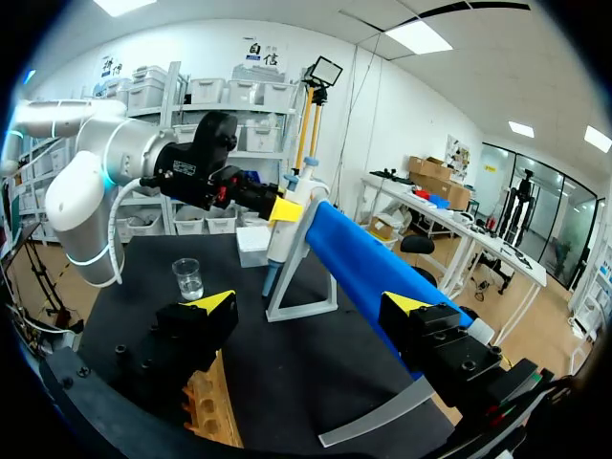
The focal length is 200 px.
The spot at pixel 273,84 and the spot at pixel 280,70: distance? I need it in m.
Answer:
0.65 metres.
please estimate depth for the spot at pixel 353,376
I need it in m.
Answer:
0.29 metres.
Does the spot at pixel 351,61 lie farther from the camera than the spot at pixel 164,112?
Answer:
Yes.
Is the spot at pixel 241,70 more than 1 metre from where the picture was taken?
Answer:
Yes.
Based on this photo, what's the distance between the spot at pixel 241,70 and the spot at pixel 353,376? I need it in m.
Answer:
2.53 metres.
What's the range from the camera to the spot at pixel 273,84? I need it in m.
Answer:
1.43 metres.
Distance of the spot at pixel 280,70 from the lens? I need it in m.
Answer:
1.79 metres.
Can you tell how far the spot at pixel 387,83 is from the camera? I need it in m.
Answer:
2.29 metres.
